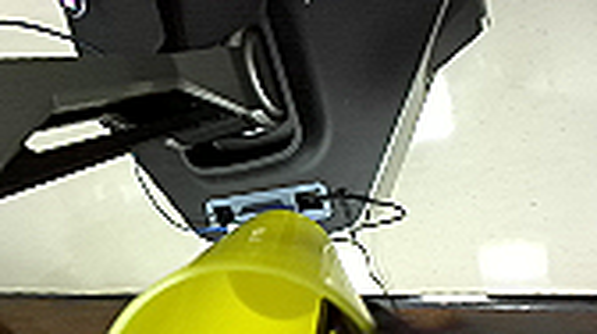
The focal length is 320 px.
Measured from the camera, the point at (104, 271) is 137.8 cm away.
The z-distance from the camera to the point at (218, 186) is 52.2 cm.
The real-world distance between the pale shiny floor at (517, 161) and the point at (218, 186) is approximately 57.2 cm.
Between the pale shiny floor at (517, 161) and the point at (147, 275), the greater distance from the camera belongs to the point at (147, 275).
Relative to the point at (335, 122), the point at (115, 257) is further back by 89.8 cm.
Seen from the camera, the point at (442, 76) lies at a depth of 64.0 cm.
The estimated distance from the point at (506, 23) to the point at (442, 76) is 13.3 cm.
